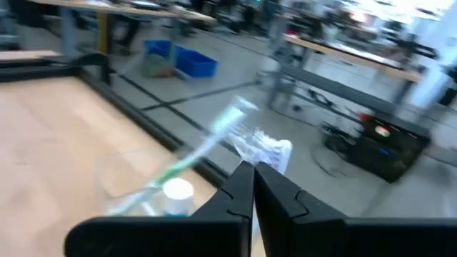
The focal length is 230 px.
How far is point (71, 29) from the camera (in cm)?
205.2
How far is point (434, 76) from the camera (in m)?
2.387
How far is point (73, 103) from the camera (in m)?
0.438
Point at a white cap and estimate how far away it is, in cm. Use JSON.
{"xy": [178, 188], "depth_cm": 18.9}
